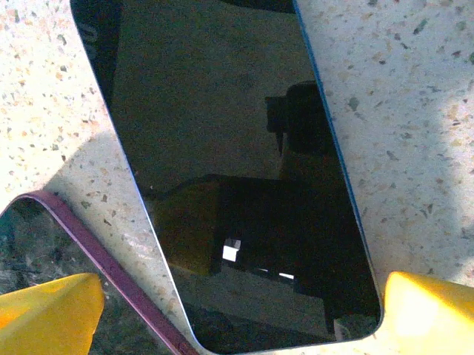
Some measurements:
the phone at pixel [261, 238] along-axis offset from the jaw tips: 1.6 cm.
